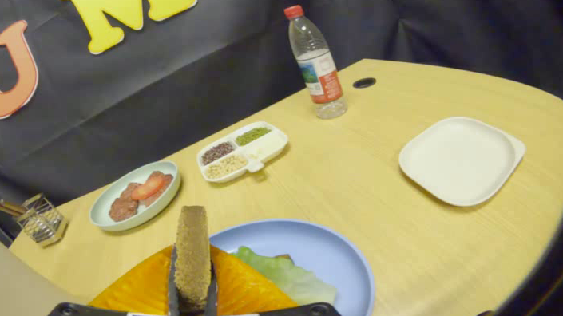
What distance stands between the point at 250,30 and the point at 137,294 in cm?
76.6

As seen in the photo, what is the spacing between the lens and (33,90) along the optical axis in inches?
17.85

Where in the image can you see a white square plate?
(461, 159)

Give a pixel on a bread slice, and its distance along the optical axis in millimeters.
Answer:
(192,256), 111 millimeters

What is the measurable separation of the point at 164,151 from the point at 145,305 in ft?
2.301

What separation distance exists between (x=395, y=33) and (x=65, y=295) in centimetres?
120.6

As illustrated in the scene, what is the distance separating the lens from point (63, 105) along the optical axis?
1.701 feet

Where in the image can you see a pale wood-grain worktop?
(402, 256)

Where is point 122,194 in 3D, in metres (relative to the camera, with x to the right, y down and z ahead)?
(-0.307, 0.091, 0.435)

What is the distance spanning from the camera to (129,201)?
403mm

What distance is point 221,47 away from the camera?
2.144ft

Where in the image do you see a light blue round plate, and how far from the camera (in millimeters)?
(331, 264), 202 millimeters

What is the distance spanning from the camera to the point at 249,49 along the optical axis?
689 mm

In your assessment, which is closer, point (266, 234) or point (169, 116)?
point (266, 234)

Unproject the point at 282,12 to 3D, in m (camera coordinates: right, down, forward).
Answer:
(0.037, -0.508, 0.680)

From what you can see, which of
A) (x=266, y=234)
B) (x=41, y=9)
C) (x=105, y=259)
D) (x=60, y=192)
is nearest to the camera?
(x=266, y=234)

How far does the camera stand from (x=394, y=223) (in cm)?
23.1

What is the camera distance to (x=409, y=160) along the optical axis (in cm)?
28.9

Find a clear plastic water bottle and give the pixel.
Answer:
(316, 65)

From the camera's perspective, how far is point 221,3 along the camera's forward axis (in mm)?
601

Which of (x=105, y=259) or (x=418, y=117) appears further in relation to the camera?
(x=418, y=117)

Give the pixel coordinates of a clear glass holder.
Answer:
[41, 219]

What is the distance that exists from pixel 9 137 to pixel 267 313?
0.899 m
